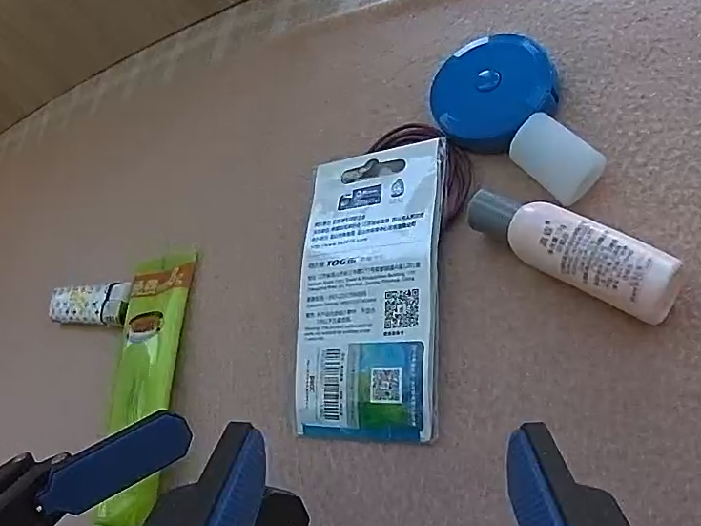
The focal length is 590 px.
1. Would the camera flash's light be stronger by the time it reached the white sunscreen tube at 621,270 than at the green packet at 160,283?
yes
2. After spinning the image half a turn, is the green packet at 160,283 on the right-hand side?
yes
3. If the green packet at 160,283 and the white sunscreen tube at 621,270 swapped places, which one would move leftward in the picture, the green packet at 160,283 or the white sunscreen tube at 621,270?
the white sunscreen tube
